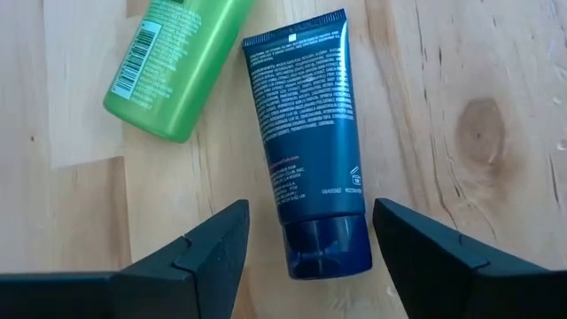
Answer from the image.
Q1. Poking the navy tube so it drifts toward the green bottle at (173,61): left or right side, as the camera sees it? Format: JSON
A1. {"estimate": "right"}

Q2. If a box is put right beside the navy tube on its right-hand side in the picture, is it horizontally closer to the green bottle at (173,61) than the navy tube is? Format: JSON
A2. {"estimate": "no"}

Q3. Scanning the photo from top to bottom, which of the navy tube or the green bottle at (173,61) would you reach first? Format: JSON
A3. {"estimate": "the green bottle"}

